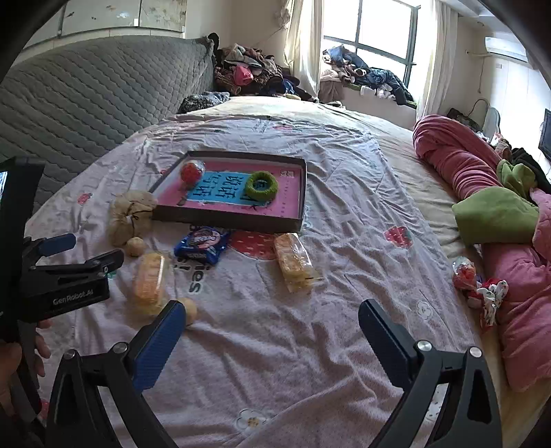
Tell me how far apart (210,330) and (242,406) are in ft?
0.300

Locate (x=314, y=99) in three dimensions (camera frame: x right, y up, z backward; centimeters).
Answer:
(42.7, 148.2, -182.2)

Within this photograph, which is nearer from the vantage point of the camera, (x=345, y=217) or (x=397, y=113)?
(x=345, y=217)

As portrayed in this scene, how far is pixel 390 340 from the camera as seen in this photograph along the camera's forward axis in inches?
2.96

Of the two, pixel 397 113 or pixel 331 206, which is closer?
pixel 331 206

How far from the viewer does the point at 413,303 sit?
245 millimetres

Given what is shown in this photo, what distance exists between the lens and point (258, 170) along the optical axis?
47.6 cm

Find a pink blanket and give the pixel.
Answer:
(458, 159)

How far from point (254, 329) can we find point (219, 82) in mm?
1880

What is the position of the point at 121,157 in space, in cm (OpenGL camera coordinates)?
(-50.2, 27.5, -52.3)

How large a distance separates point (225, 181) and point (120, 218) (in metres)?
0.235

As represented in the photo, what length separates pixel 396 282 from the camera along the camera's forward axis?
274mm

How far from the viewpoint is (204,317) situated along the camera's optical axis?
22.2 cm

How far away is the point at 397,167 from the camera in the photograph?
593mm

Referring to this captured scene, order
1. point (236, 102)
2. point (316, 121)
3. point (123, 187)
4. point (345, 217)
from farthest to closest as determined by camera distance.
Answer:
point (236, 102)
point (316, 121)
point (123, 187)
point (345, 217)

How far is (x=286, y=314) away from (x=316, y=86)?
8.377 feet

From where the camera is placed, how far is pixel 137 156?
1.738 ft

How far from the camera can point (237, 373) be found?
180 mm
